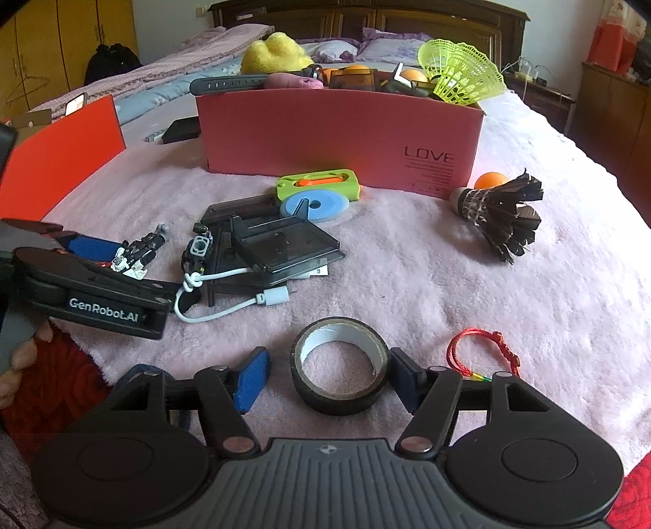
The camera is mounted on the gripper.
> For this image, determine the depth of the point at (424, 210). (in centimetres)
23.9 centimetres
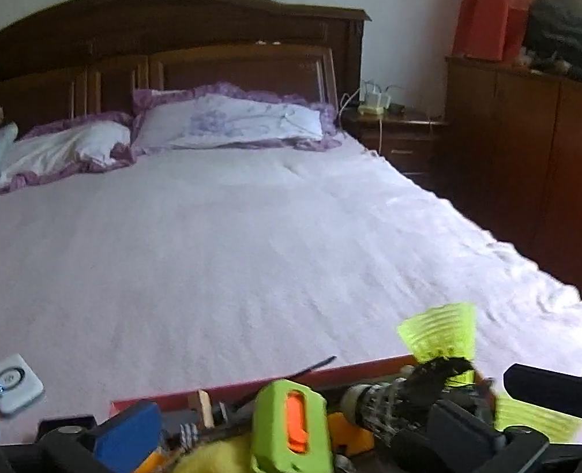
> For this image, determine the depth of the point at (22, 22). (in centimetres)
137.5 centimetres
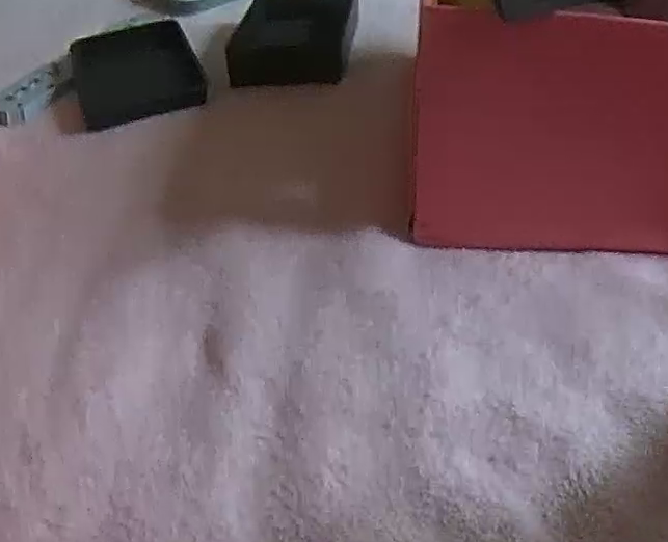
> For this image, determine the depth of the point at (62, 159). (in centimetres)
35.0 centimetres
